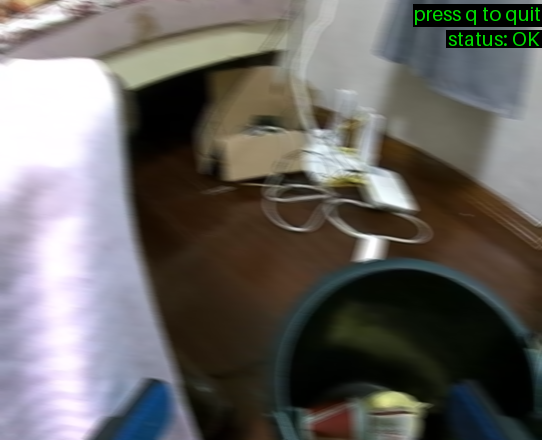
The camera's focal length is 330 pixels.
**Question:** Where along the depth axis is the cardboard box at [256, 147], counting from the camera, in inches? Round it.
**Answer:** 30 inches

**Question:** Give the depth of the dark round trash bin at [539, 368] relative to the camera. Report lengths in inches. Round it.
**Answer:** 8 inches

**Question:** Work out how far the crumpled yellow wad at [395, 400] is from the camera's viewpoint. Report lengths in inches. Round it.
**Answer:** 14 inches

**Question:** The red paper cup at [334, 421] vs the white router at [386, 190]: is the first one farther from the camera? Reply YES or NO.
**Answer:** NO

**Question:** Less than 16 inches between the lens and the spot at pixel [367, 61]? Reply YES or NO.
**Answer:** NO

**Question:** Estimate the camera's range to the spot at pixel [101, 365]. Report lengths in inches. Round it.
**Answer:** 4 inches

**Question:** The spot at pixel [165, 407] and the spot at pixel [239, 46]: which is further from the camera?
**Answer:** the spot at pixel [239, 46]

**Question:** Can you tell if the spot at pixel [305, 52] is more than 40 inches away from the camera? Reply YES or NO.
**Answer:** NO

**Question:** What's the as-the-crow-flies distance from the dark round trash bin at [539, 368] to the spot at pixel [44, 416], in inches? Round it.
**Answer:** 14 inches

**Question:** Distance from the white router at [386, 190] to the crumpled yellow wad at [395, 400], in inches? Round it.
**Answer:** 19 inches

